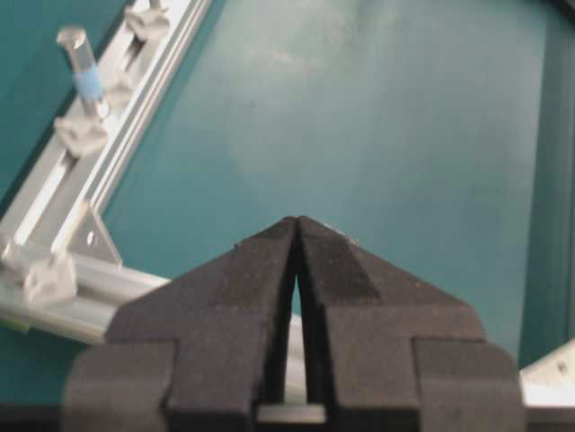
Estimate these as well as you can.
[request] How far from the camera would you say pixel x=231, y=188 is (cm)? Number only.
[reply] 30.5
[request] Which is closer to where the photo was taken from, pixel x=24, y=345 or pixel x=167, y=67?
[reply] pixel x=24, y=345
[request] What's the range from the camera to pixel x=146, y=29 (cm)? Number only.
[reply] 32.0
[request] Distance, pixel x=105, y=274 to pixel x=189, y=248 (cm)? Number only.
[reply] 5.0
